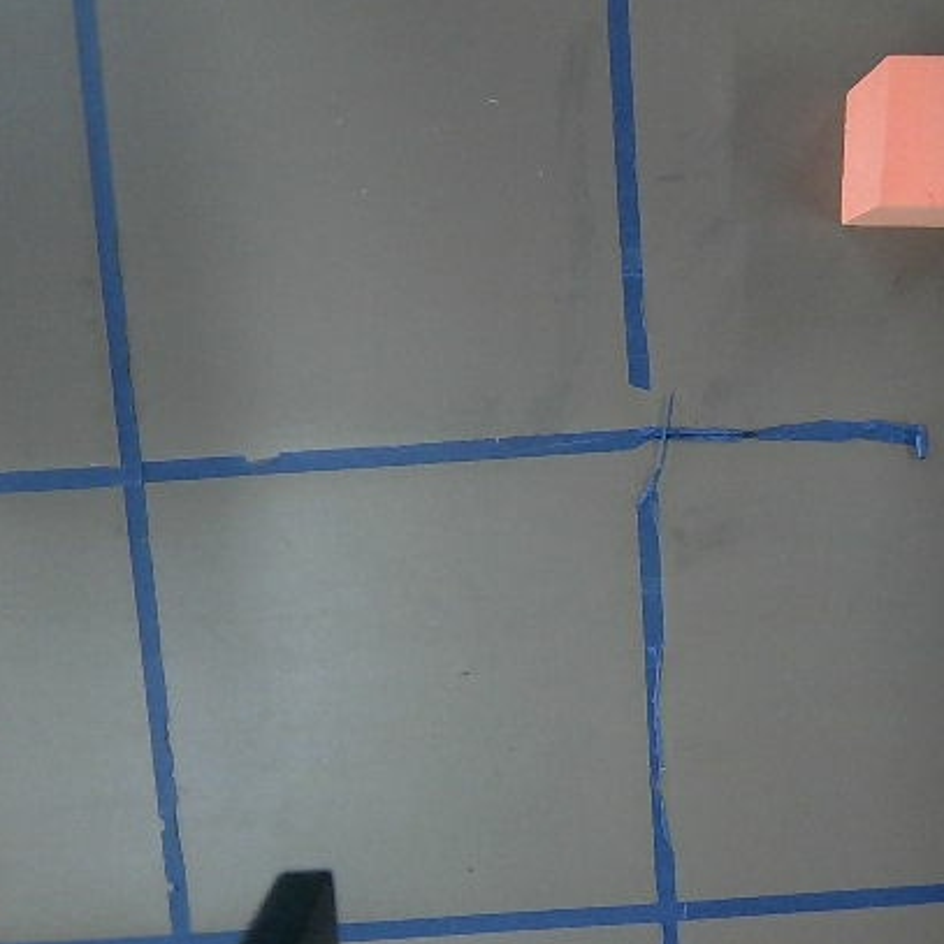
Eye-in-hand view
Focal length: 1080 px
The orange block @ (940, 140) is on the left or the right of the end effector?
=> Right
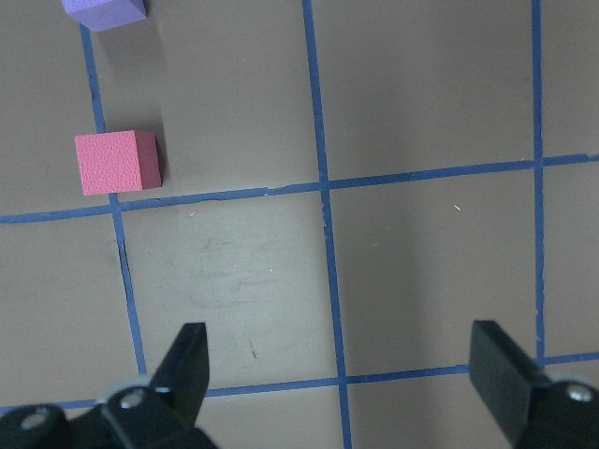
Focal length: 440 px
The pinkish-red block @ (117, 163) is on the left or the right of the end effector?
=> Left
